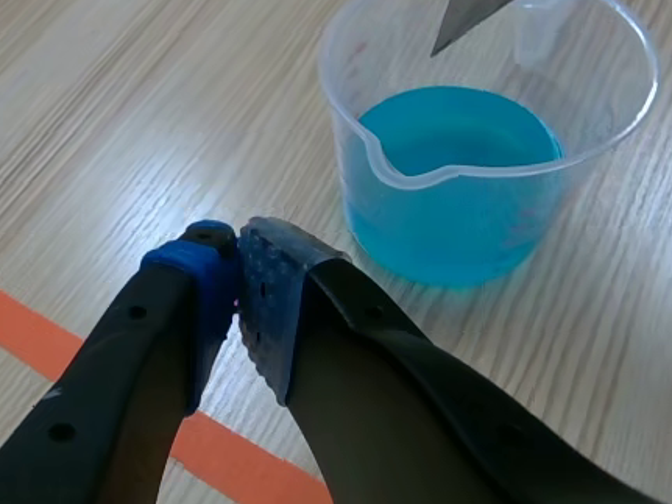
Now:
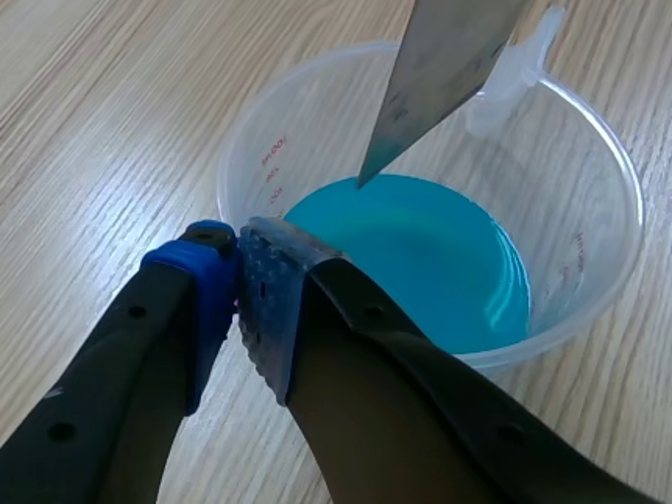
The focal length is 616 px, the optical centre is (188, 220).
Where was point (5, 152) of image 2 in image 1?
[107, 85]
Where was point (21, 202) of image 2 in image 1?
[123, 124]
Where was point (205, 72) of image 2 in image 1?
[280, 21]
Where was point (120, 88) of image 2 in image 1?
[206, 34]
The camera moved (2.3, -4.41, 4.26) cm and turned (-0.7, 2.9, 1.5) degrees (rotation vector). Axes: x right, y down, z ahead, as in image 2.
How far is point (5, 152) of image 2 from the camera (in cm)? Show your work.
In image 1: (107, 85)
Lens distortion: small
Without the rotation = (107, 85) rotated by (0.7, -2.9, -1.5) degrees = (71, 79)
Shift in y = 79 - 152 = -73 px
Pixels from centre = 79 - 220 = -141 px
Depth = (focal length · move down - pixels from centre · move ahead) / shift = (616 · (-4.41) - (-141) · 4.26) / (-73) = (-2716.56 - (-600.66)) / (-73) = -2115.9 / (-73) = 29.0 cm
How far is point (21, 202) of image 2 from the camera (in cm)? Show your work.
In image 1: (123, 124)
Lens distortion: small
Without the rotation = (123, 124) rotated by (0.7, -2.9, -1.5) degrees = (89, 118)
Shift in y = 118 - 202 = -84 px
Pixels from centre = 118 - 220 = -102 px
Depth = (focal length · move down - pixels from centre · move ahead) / shift = (616 · (-4.41) - (-102) · 4.26) / (-84) = (-2716.56 - (-434.52)) / (-84) = -2282.04 / (-84) = 27.2 cm
